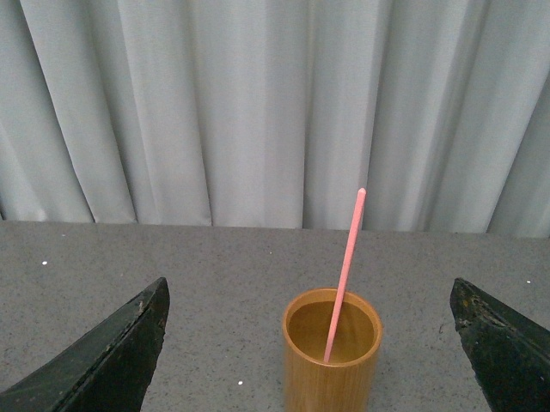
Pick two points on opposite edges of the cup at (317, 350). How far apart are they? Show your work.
Actual size ≈ 7.3 cm
Edge pixels: (284, 350), (377, 350)
Size in the image = 377 − 284 = 93 px
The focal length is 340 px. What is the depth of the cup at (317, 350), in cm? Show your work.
Depth = focal length × actual size / size in the image = 340 × 7.3 / 93 = 26.7 cm
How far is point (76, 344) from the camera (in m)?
0.07
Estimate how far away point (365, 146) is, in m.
0.55
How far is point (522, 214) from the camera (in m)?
0.63
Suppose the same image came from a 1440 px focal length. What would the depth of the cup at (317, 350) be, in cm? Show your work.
Depth = focal length × actual size / size in the image = 1440 × 7.3 / 93 = 113.0 cm
